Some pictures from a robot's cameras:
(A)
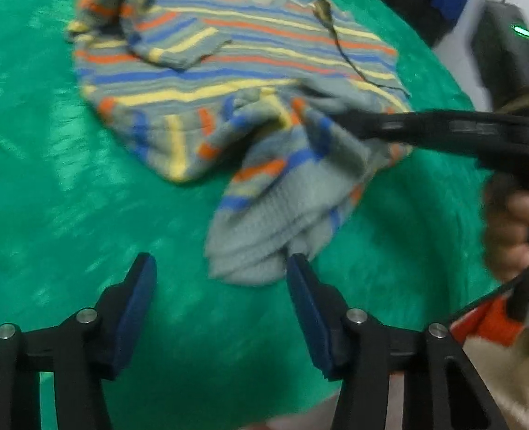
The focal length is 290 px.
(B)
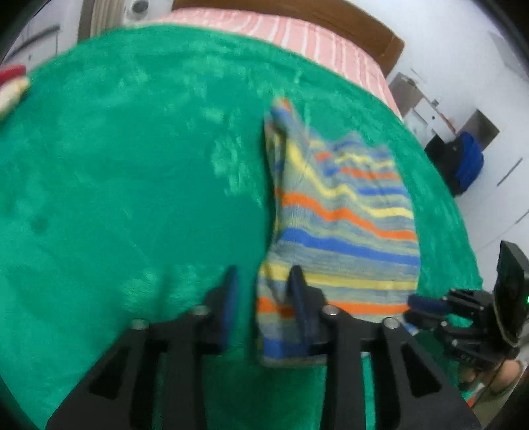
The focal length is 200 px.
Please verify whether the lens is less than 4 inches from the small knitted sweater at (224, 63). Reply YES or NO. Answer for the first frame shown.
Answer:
NO.
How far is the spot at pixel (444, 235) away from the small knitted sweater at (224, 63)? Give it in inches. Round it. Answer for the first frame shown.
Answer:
11 inches.
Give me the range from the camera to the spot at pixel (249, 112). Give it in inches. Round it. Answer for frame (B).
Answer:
9 inches.
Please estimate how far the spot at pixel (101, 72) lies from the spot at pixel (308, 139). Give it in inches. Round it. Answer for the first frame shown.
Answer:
7 inches.
